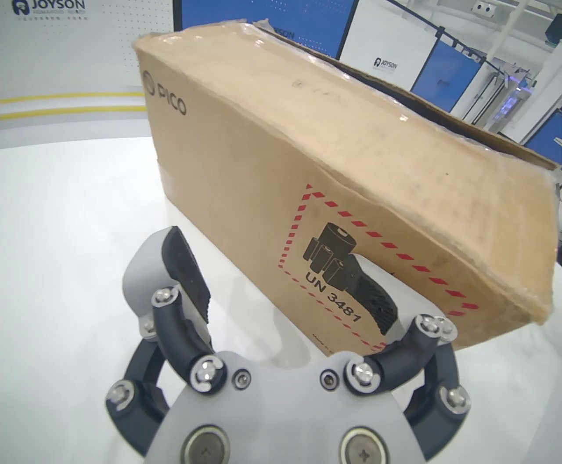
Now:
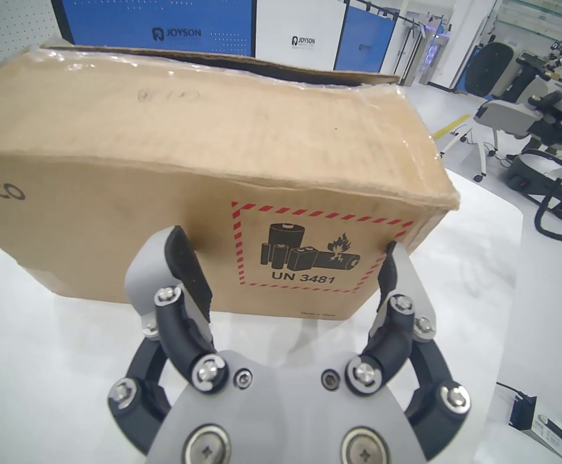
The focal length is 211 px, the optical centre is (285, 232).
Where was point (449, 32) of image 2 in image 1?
[532, 88]
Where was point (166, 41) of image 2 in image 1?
hidden
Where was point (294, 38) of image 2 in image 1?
[377, 59]
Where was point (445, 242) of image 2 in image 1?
hidden
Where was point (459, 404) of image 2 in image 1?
on the gripper
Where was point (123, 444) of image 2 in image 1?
hidden
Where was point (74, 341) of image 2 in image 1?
hidden
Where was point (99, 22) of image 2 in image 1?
[207, 7]
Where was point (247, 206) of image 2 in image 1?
moved
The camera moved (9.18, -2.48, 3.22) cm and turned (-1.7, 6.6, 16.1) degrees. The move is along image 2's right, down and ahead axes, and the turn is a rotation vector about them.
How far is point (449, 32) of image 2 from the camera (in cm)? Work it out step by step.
In image 1: (532, 88)
Lens distortion: too large to triangulate
Depth ≈ 381.1 cm
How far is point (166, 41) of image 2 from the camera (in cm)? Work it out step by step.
In image 1: hidden, so can't triangulate
Depth ≈ 153.3 cm
